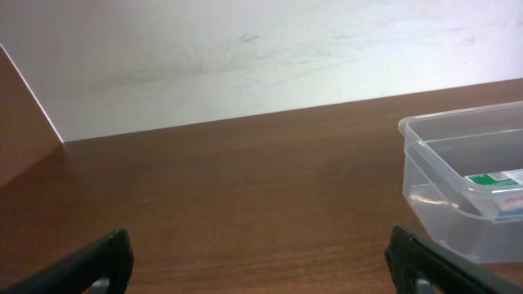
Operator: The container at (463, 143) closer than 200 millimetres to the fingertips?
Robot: No.
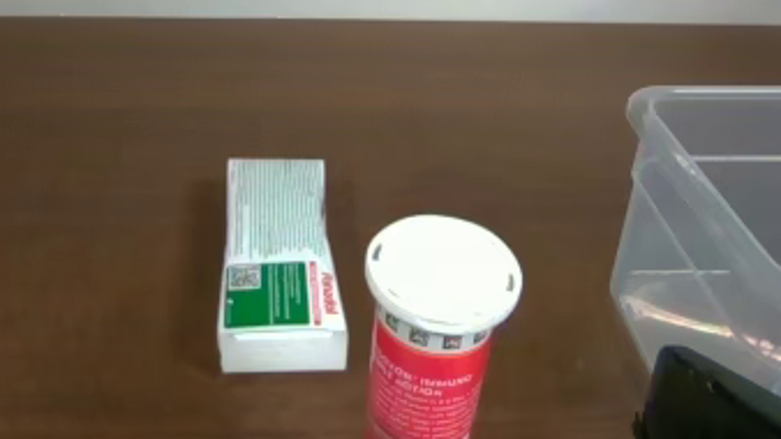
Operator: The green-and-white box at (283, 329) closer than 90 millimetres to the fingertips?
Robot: No.
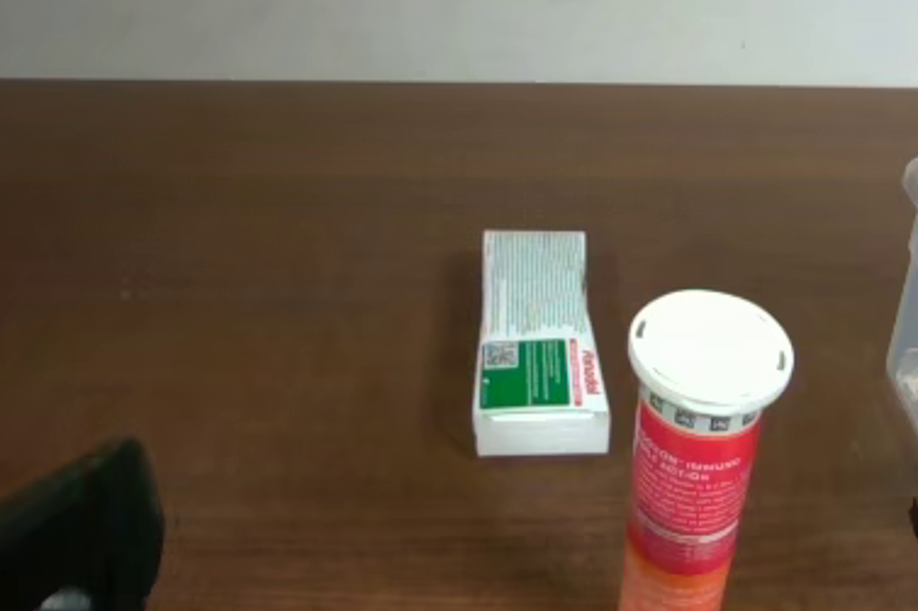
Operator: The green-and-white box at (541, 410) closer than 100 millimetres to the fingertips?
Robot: No.
